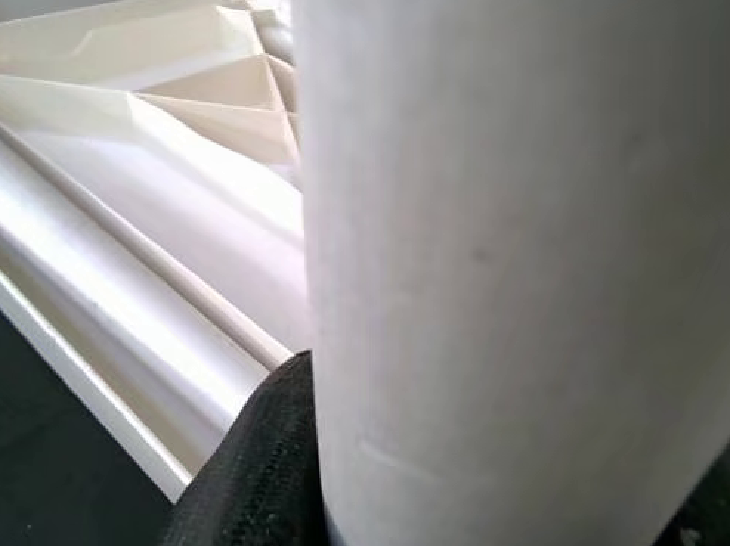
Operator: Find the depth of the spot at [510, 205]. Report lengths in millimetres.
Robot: approx. 46 millimetres
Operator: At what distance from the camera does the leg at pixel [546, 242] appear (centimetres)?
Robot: approx. 4.6 centimetres
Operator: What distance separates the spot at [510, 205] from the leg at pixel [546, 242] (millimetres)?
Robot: approx. 4 millimetres
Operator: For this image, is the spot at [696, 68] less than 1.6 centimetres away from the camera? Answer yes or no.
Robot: no
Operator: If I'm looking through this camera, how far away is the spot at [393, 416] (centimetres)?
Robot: approx. 5.2 centimetres
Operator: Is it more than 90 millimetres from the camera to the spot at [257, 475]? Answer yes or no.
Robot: no
